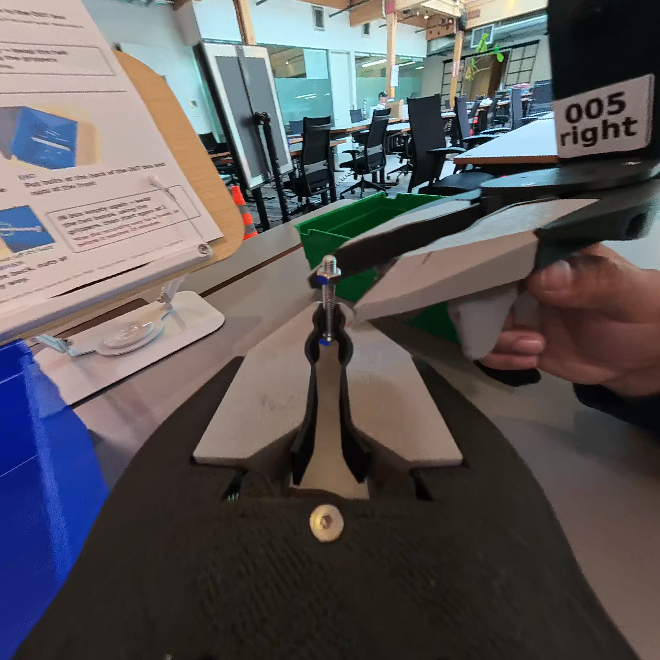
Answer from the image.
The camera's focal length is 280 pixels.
- How far is the green bin at (357,221) beyond the white stand at (199,322) as seen from the camera? Say it as you would aloud.
- three inches
- How far is the table at (589,482) beyond the nut at (328,273) as seen from the camera? Say it as you would aloud.
- three inches
- How far is point (62,406) beyond point (589,580) as seen from the camera? Say it as you would aloud.
- three inches
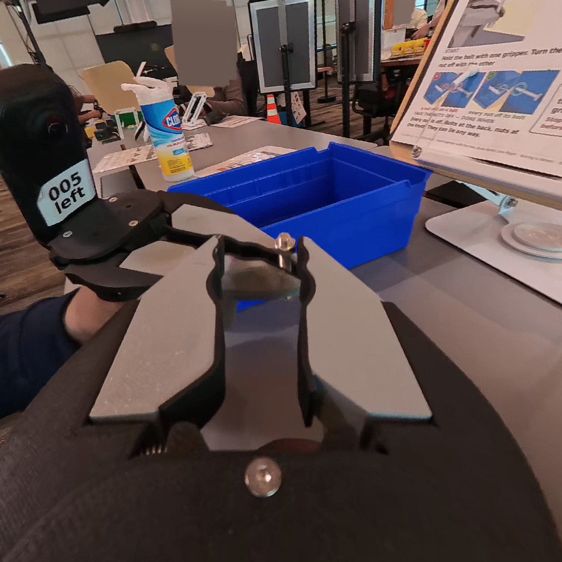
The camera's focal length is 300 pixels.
- How far is point (29,34) beyond the table at (487,356) as seen from the camera? Say it as you would aloud.
- thirty-one inches
- How far is the blue bin at (339,215) beyond the nut at (284,245) as seen from the camera? Say it as you would aloud.
- seven inches
- How far is the wipes canister at (166,136) beyond point (338,178) as seen from the camera? Say it as you would aloud.
- eight inches
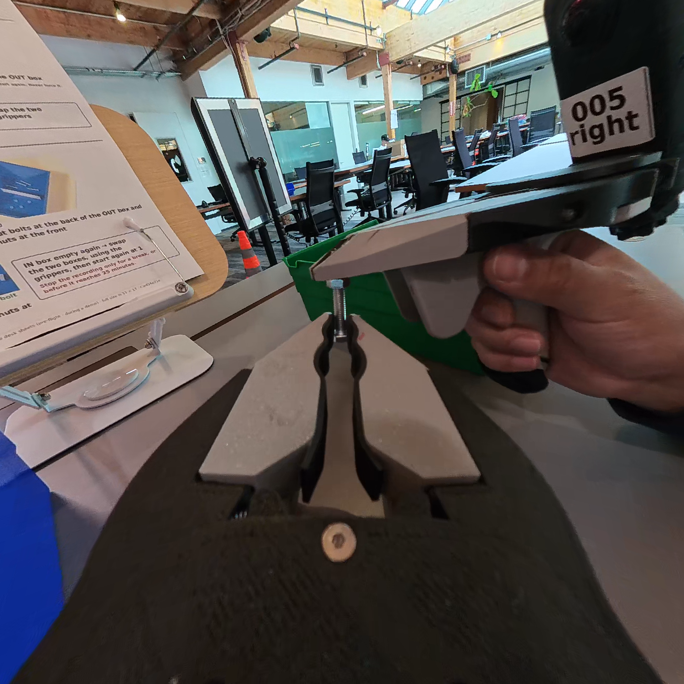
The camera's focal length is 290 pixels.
- How far is the green bin at (370,307) beyond the hex nut at (336,284) as seen from the camera? Say it as you would aloud.
- eight inches
- How far is point (289,328) beyond point (662,557) as seen from the camera? Say it as you would aloud.
- twelve inches
